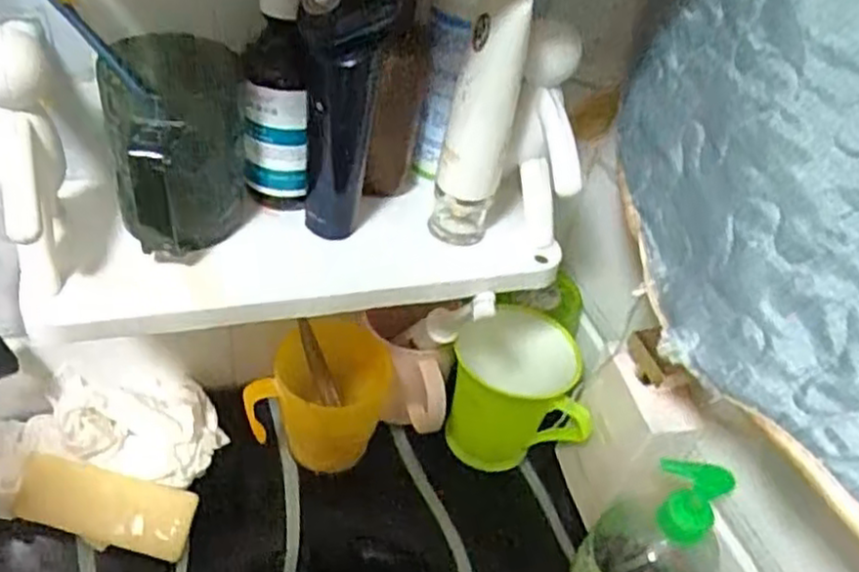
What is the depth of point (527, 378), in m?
0.580
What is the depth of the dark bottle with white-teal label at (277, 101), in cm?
43.5
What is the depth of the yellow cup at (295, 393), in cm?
61.4
